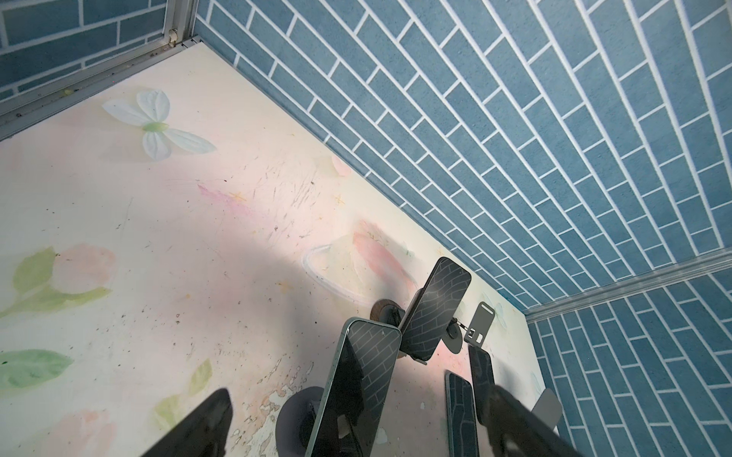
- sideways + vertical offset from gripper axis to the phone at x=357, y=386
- right by 0.3 cm, down by 12.3 cm
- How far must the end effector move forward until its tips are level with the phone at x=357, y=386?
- 9.8 cm
